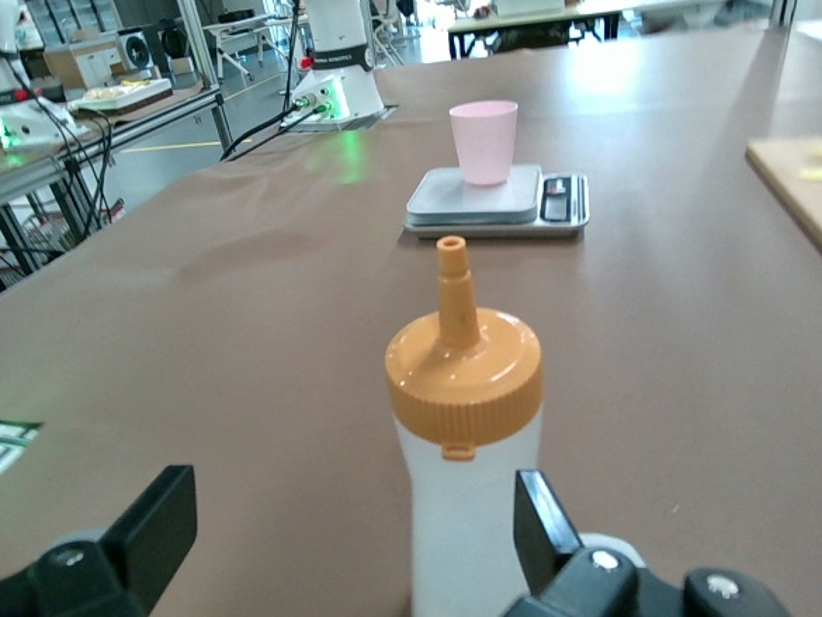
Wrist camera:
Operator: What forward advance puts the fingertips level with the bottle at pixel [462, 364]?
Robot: 1.0 cm from the fingertips.
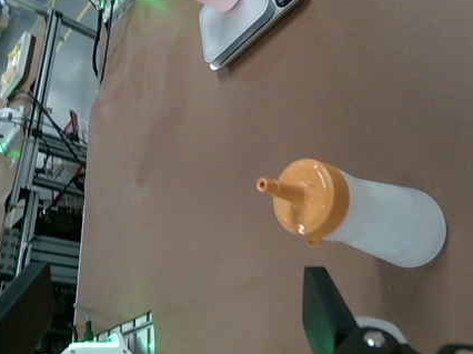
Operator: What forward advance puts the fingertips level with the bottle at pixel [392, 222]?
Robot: 15.8 cm from the fingertips.
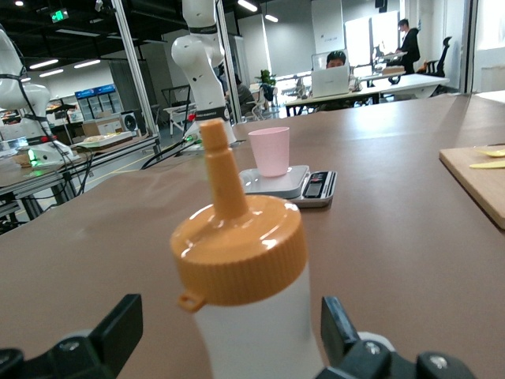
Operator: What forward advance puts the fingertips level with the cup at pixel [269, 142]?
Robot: 39.3 cm from the fingertips.
